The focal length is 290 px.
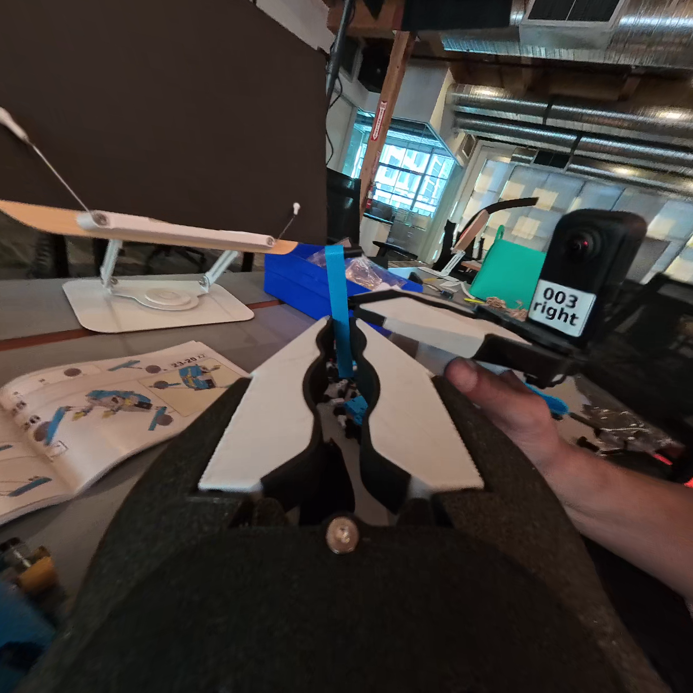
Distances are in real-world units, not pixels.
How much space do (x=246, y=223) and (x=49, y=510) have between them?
1.161 feet

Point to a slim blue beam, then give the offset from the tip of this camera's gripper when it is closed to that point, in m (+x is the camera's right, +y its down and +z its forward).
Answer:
[337, 285], offset (-0.004, -0.014, -0.020)

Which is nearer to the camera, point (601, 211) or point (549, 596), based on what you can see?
point (549, 596)

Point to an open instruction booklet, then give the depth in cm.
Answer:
[94,405], 24.0 cm

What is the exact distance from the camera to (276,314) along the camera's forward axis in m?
0.54

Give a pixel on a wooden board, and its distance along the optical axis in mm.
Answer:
(191, 235), 338 mm

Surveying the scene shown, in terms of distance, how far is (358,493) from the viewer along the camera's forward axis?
25.6 centimetres

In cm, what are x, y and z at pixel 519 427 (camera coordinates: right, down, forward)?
(10.6, 5.0, 17.8)

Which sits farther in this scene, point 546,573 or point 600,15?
point 600,15

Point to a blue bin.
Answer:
(296,277)

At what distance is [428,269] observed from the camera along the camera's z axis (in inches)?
66.63

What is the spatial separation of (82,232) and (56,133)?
3.24 inches

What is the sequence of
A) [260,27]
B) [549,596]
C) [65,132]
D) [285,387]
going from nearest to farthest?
1. [549,596]
2. [285,387]
3. [65,132]
4. [260,27]

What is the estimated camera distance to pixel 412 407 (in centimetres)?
8.3

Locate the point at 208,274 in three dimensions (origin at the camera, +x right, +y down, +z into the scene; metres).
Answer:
(-0.242, -0.126, 0.508)

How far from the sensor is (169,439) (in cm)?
24.9

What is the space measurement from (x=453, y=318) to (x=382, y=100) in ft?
16.20

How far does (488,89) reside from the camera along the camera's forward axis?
4504 mm

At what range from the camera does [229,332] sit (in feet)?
1.42

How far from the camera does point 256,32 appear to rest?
374mm

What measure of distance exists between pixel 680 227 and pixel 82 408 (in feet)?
25.23
